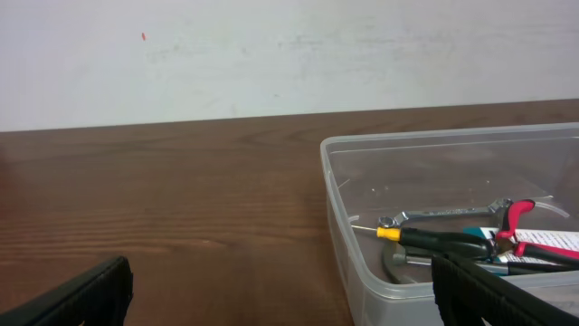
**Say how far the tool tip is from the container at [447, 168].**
About 31.1cm straight-line.

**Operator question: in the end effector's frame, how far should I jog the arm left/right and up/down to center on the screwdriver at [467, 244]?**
It's 16.1cm to the right and 11.2cm down in the gripper's frame.

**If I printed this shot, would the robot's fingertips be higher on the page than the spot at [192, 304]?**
Yes.

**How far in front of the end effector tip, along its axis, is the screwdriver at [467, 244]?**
Around 13.6cm forward.

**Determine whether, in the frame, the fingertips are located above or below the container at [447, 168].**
The fingertips appear below the container at [447, 168] in the frame.

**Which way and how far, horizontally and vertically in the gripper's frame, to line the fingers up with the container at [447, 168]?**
The in-plane displacement from the gripper axis to the container at [447, 168] amounts to 18.4cm to the right and 8.5cm down.

